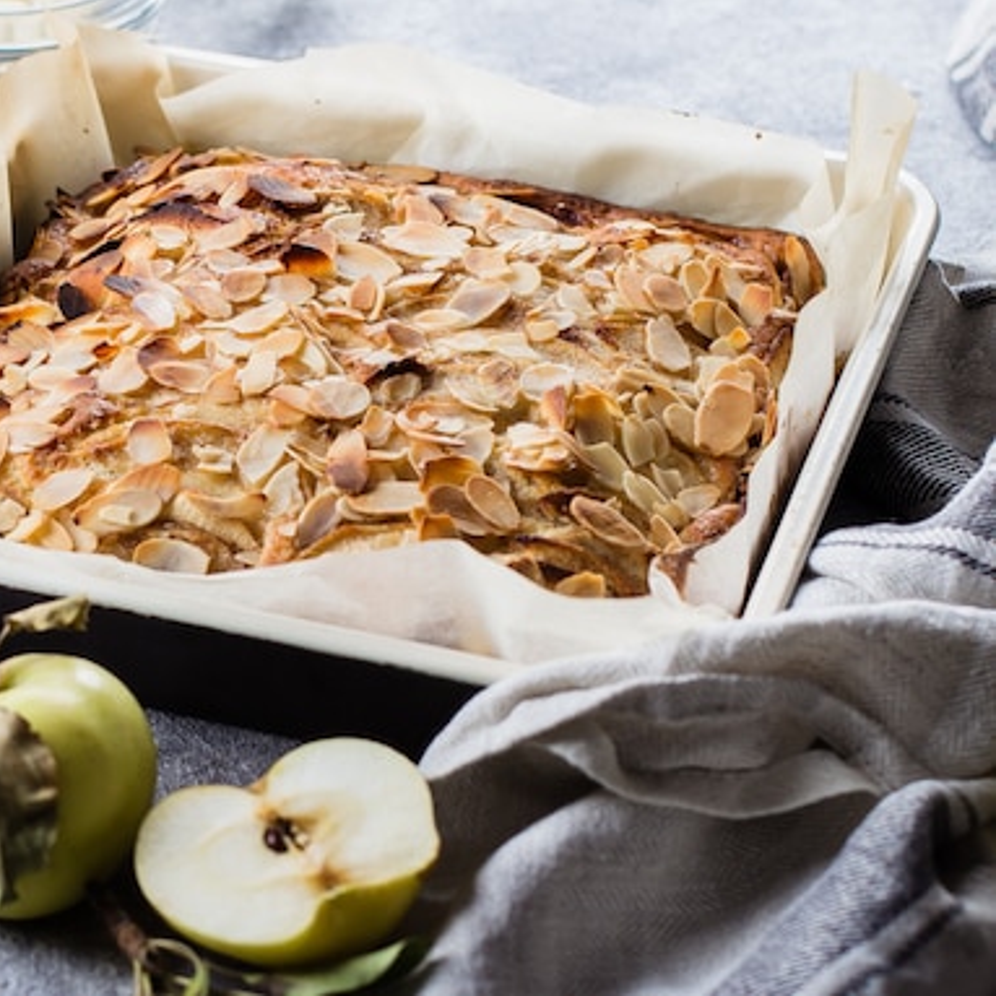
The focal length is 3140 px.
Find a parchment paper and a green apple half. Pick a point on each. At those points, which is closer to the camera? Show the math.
Parchment paper: pixel (435, 131), depth ≈ 96.7 cm
Green apple half: pixel (292, 854), depth ≈ 73.1 cm
Comparison: 73.1 < 96.7
Closer: green apple half
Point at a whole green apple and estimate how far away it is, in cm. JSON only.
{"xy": [11, 778], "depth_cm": 72.1}
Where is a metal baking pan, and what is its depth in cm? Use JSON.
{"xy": [183, 620], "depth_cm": 77.7}
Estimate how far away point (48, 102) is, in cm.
96.2
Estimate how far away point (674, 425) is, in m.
0.84
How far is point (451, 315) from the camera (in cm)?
87.2
